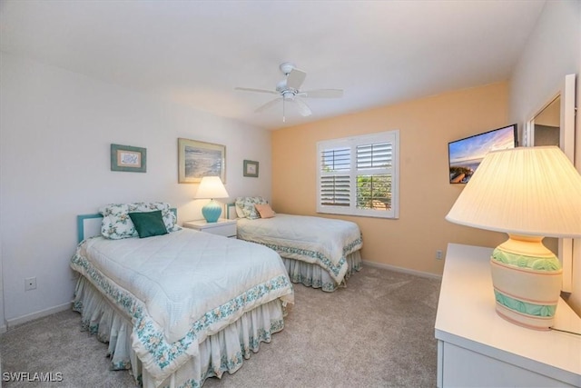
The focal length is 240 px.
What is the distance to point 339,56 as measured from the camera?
7.33 feet

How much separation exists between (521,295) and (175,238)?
2637mm

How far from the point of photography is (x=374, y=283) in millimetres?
3131

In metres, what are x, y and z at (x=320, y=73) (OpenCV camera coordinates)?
(0.32, -1.29, 2.54)

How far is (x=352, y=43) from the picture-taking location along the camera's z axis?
2.02m

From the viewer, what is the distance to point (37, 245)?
2332 mm

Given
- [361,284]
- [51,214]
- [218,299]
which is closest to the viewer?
[218,299]

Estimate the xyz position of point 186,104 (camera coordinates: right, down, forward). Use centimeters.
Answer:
(-152, -131, 349)

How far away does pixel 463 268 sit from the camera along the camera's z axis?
1594 millimetres

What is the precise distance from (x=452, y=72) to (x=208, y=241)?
3.12 metres

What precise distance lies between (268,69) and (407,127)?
2190 millimetres

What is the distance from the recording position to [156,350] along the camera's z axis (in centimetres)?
127

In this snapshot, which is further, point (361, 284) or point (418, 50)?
point (361, 284)

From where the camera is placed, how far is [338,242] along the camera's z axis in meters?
3.01

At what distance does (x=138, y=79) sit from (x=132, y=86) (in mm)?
288

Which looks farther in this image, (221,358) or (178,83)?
(178,83)

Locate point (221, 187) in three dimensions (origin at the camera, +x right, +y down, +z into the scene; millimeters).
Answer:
(-1046, -97, 3639)

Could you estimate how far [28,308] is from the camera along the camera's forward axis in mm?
2277

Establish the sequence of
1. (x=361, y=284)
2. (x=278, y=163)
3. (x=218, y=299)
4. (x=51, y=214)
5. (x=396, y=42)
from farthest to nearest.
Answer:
(x=278, y=163), (x=361, y=284), (x=51, y=214), (x=396, y=42), (x=218, y=299)

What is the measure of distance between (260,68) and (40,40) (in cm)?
184

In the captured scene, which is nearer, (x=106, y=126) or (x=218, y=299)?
(x=218, y=299)

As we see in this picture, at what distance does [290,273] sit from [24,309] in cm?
271

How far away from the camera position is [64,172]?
8.10 feet
